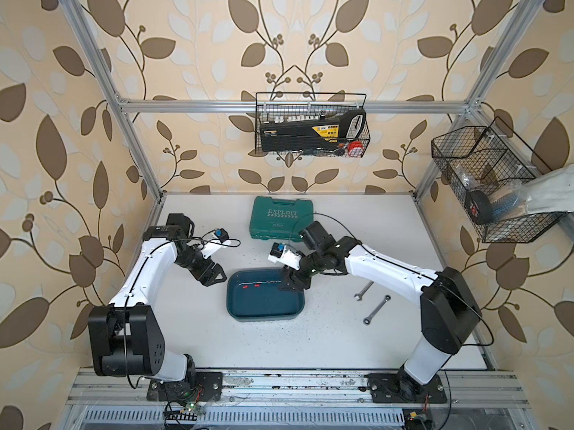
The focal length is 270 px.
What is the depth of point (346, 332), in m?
0.853
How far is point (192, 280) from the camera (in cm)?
73.5
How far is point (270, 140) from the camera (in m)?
0.854
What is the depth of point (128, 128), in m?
0.988
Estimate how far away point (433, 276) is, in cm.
49.4
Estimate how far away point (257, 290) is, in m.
0.937
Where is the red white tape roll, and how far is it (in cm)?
(355, 148), 87.5 cm
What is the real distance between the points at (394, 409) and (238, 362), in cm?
43.7
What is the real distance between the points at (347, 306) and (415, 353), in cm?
31.9
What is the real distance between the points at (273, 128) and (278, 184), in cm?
40.6
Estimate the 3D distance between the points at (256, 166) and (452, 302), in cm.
83.6
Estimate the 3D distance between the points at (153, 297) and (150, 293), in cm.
1.0
